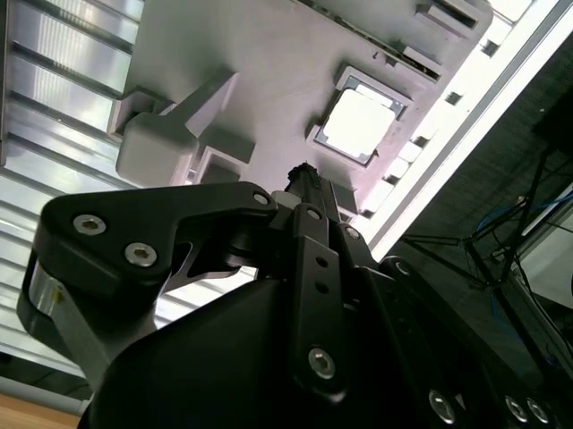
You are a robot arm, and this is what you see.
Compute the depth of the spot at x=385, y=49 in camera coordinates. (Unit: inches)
9.0 in
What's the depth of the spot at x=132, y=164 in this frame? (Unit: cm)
15.3 cm
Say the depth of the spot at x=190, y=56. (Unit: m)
0.260 m
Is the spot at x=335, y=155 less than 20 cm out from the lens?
no
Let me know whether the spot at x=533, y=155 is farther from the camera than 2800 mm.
no
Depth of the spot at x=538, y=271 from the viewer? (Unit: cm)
122.0 cm
